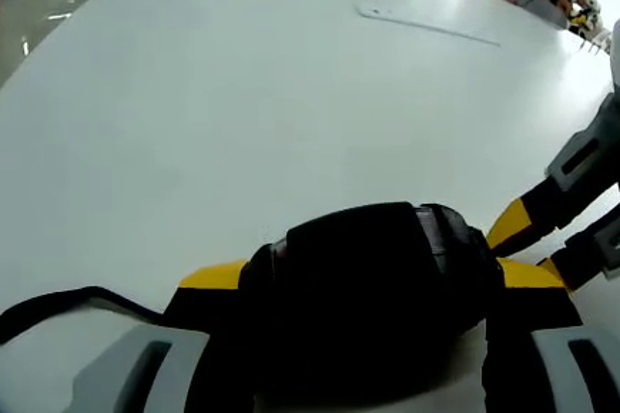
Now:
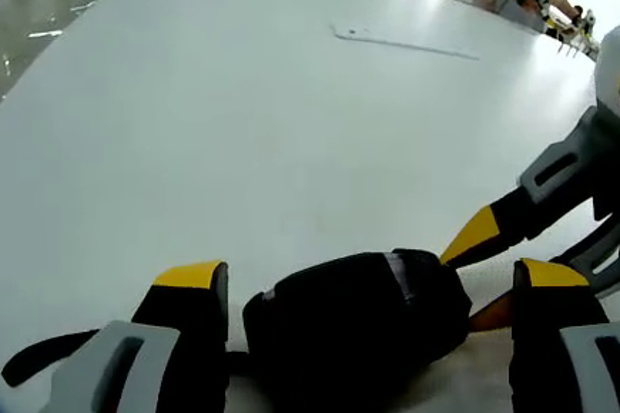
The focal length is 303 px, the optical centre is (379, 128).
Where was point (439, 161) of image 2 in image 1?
[464, 146]
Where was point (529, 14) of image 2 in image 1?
[556, 12]
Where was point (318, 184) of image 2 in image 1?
[337, 162]
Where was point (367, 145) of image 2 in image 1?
[389, 125]
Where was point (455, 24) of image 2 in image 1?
[480, 12]
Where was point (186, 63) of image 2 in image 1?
[204, 37]
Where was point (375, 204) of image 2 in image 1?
[397, 185]
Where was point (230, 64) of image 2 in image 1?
[250, 40]
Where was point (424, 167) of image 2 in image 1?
[448, 150]
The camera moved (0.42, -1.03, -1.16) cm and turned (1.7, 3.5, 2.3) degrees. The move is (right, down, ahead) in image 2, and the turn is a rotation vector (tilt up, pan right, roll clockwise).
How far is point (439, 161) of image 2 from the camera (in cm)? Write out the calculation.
Match in image 1: (464, 146)
Lens distortion: small
Without the rotation = (464, 146) rotated by (-1.7, -3.5, -2.3) degrees = (445, 152)
Parallax in y = 152 - 161 = -9 px, too small to triangulate
Depth by eye ~ 28.7 cm
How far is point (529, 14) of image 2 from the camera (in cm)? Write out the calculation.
Match in image 1: (556, 12)
Lens distortion: too large to triangulate
Depth by eye ~ 127.9 cm
